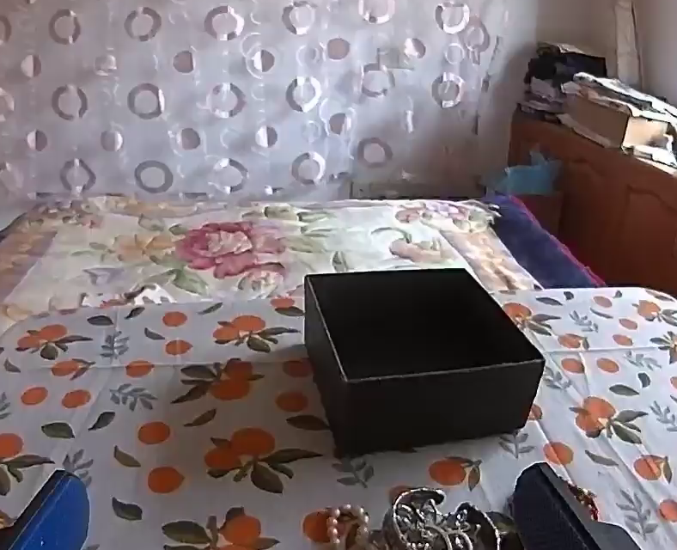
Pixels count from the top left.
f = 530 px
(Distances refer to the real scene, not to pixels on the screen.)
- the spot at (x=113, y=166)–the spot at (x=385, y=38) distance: 1.2 m
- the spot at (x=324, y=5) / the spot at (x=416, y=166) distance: 0.8 m
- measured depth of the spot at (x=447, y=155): 2.3 m
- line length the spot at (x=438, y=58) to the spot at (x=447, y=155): 0.4 m
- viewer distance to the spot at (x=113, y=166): 2.0 m
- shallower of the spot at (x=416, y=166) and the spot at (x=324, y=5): the spot at (x=324, y=5)
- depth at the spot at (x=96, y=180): 2.0 m
